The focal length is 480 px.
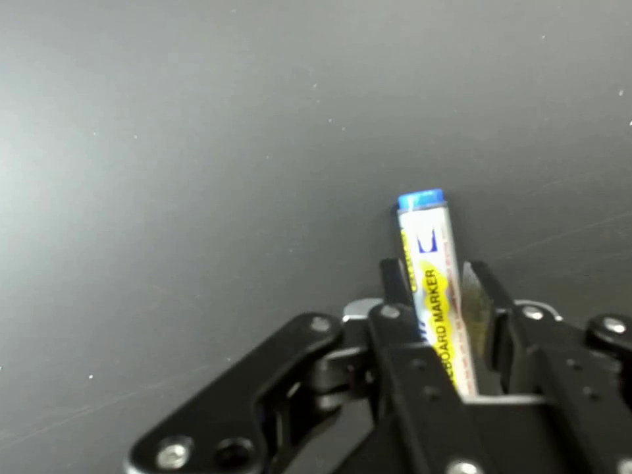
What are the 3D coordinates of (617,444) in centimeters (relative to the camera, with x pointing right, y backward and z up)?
(4.6, -7.1, -3.2)

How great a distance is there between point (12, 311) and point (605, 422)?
0.196 meters

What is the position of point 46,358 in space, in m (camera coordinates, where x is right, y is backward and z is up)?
(-0.101, -0.189, -0.046)

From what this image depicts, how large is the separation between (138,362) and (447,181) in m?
0.139

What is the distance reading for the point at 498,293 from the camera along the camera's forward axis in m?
0.140

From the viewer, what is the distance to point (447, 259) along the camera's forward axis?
177mm

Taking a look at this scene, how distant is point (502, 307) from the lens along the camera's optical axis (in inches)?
5.25

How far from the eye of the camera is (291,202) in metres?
0.190

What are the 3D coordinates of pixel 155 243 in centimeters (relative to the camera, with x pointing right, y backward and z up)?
(-6.1, -18.9, -0.3)

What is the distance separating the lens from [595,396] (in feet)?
0.279

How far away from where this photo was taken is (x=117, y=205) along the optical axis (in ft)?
0.618

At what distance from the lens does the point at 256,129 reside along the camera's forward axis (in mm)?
189

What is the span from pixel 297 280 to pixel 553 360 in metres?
0.110

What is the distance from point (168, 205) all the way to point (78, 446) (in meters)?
0.098

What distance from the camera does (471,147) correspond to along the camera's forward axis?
191 millimetres

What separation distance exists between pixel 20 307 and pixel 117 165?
0.210 ft

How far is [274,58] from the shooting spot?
0.188 m

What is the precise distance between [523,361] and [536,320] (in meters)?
0.013
